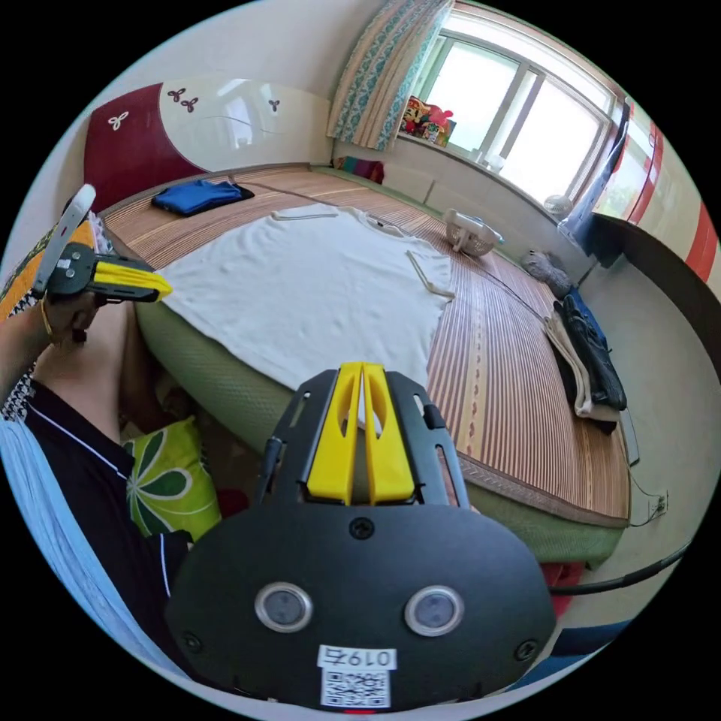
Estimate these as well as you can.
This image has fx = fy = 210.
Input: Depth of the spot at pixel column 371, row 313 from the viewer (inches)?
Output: 20.9
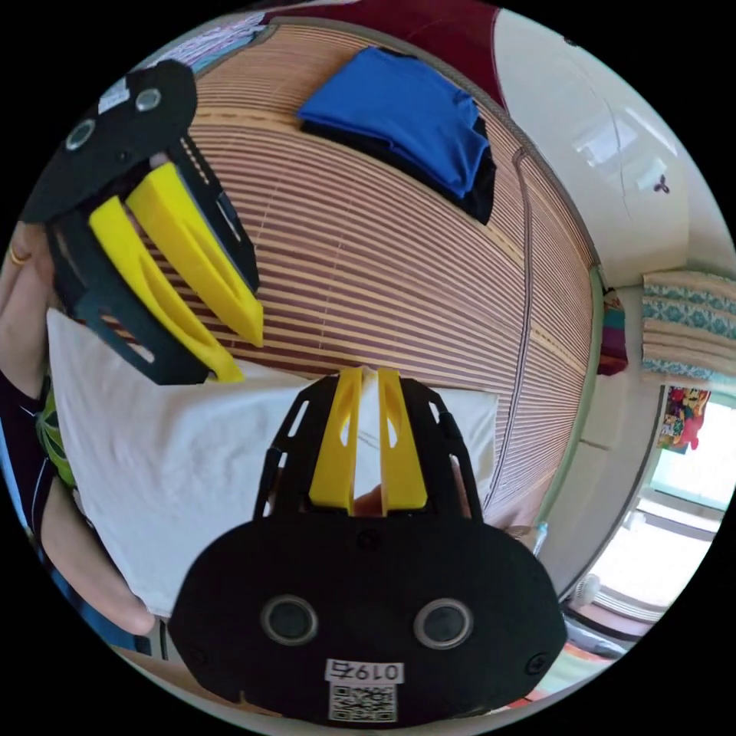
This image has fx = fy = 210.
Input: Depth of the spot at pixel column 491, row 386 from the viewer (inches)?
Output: 18.0
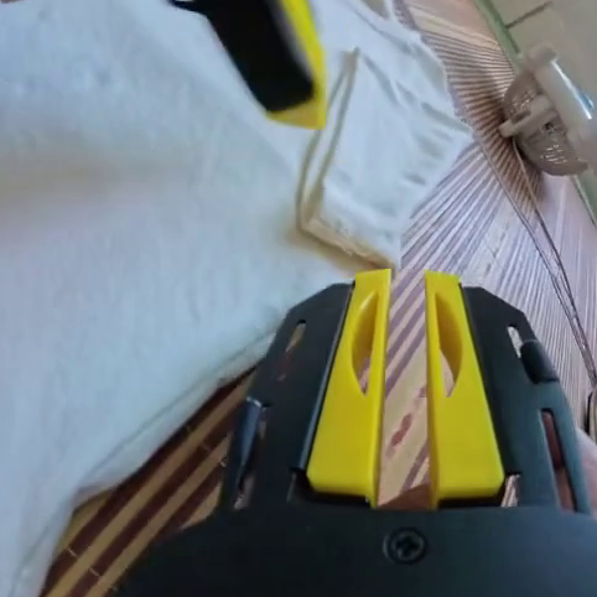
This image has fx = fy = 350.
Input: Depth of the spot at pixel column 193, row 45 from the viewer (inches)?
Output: 10.3
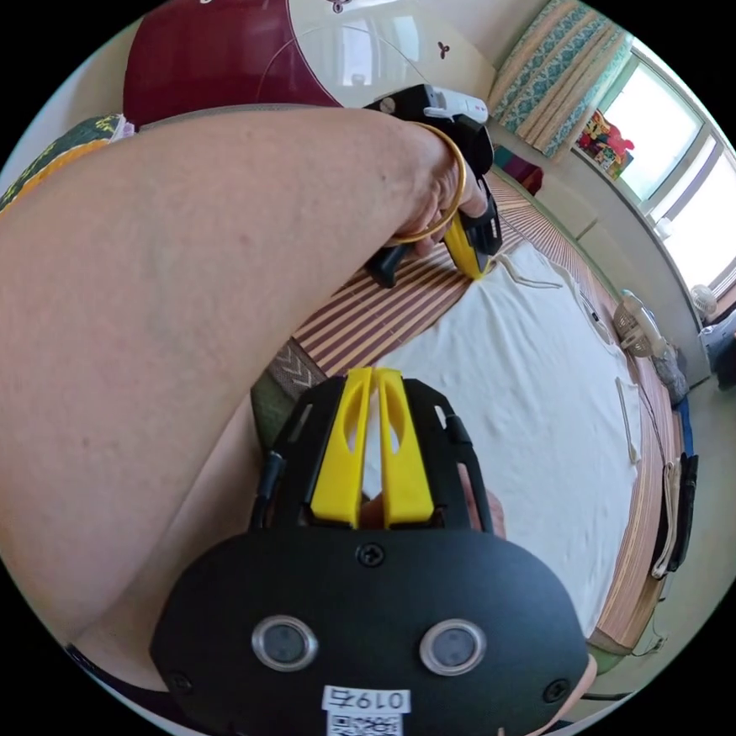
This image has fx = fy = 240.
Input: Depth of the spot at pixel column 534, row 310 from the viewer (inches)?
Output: 17.8
